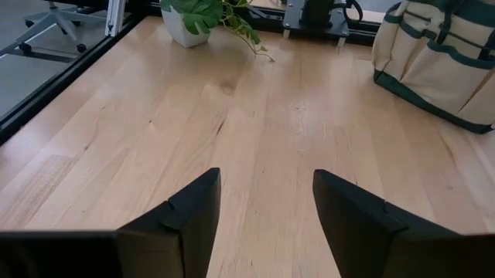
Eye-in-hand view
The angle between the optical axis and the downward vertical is 42°.
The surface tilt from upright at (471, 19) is 6°.
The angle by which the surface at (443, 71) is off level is 74°.
